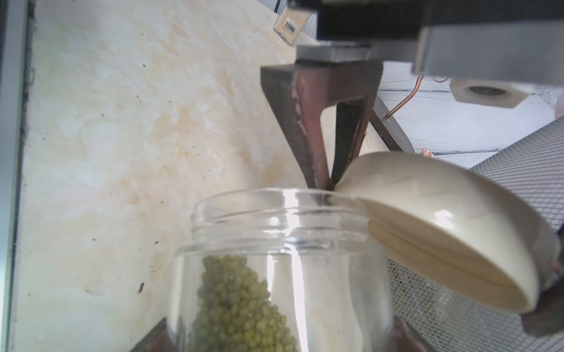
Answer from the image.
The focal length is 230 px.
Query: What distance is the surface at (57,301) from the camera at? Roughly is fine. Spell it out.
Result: Ten centimetres.
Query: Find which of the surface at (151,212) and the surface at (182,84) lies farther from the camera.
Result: The surface at (182,84).
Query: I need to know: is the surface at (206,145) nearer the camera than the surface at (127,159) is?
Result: No.
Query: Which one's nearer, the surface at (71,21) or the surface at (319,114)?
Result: The surface at (319,114).
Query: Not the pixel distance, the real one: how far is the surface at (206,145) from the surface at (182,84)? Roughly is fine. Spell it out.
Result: Six centimetres.
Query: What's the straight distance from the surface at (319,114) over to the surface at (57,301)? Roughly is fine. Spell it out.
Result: Fourteen centimetres.
